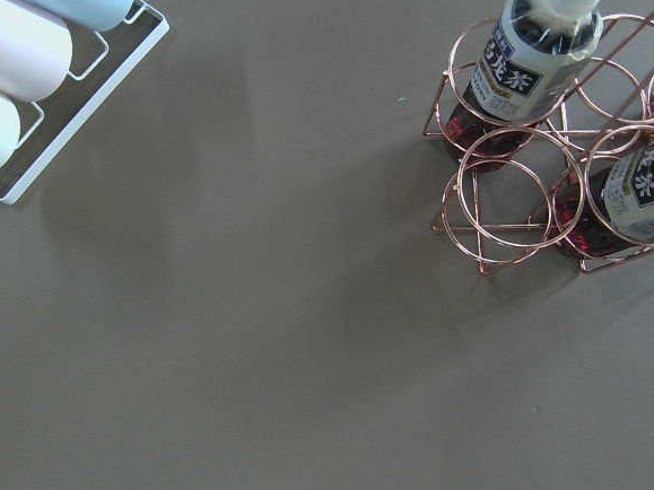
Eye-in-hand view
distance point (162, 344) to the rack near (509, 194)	0.33 metres.
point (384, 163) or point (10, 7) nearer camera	Point (10, 7).
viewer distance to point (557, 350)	0.44 metres.
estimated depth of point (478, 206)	0.47 metres.
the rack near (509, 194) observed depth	0.47 metres.
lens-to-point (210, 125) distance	0.49 metres.
